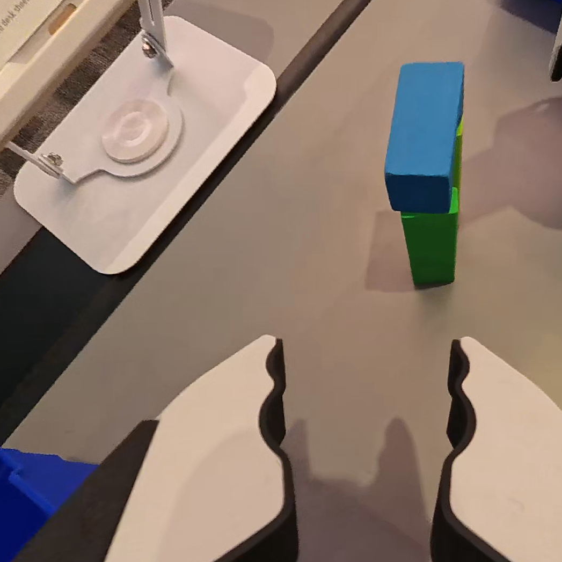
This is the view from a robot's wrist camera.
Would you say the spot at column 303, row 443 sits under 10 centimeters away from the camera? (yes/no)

no

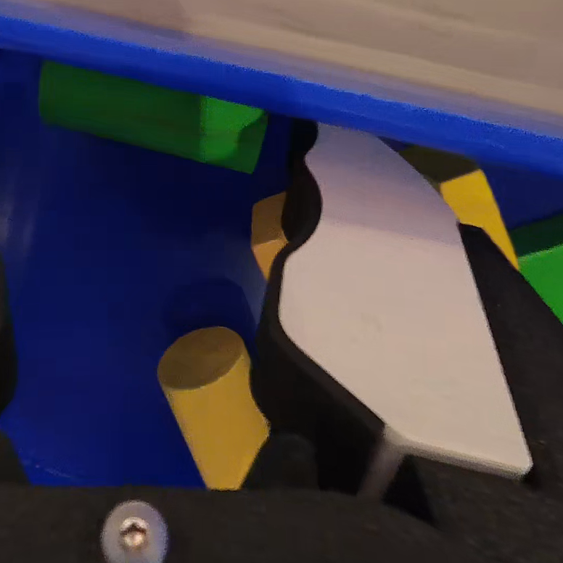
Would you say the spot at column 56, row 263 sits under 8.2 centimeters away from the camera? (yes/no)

no

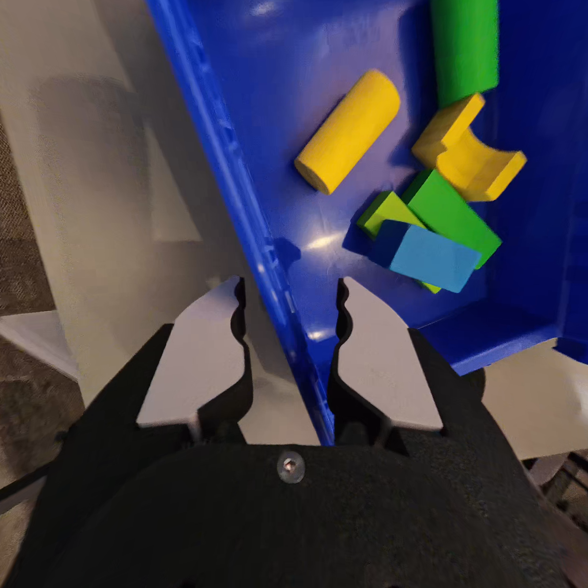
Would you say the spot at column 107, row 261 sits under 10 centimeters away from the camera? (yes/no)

no

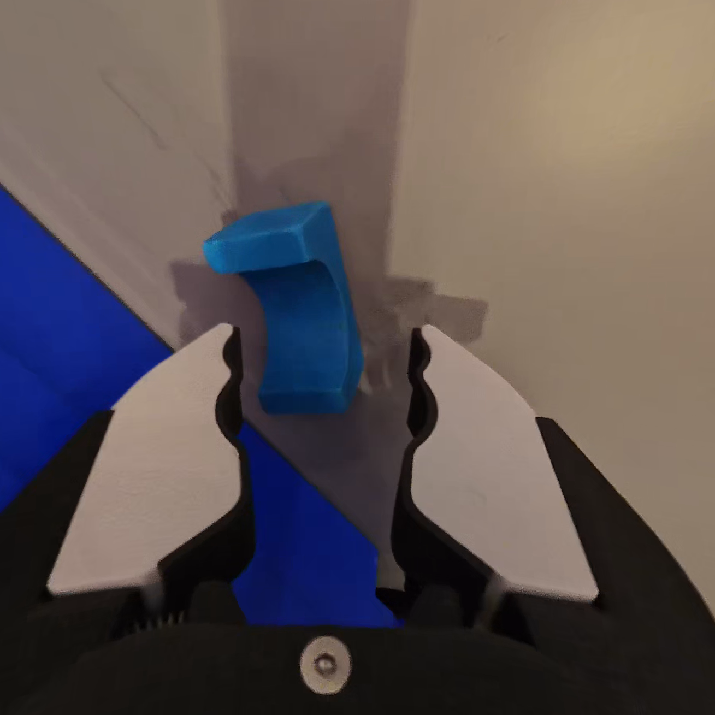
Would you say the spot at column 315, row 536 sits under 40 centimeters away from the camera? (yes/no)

yes

